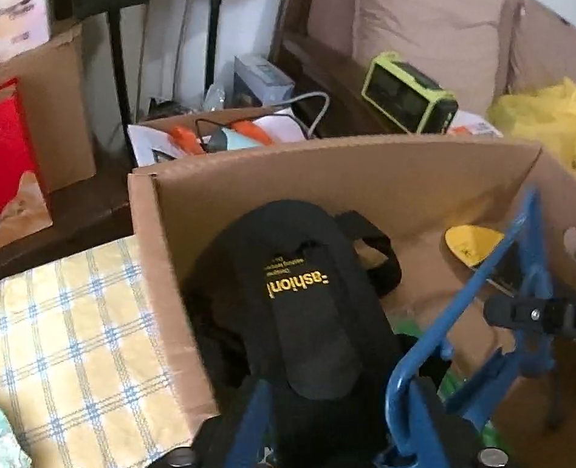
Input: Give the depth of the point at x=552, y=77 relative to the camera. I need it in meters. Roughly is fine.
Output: 1.05 meters
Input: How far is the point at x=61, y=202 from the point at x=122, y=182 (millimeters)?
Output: 117 millimeters
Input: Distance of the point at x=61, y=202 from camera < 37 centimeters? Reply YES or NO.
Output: NO
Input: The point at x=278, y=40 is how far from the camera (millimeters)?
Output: 940 millimeters
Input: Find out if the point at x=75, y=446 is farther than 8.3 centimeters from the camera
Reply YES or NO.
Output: YES
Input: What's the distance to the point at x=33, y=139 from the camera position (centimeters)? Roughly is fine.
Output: 50 centimeters
